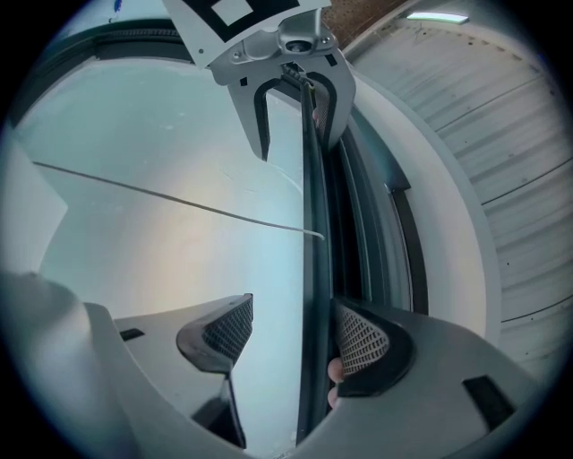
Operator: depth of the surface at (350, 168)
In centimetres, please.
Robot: I'd say 11.8 centimetres.
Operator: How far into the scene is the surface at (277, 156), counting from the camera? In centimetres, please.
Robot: Roughly 20.9 centimetres.
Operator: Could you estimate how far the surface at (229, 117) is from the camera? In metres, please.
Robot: Maybe 0.176 metres.
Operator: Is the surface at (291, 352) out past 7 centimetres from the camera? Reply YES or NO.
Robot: YES.
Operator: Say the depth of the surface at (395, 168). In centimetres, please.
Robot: Around 52.0 centimetres.
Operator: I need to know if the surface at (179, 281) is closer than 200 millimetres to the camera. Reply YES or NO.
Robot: YES.
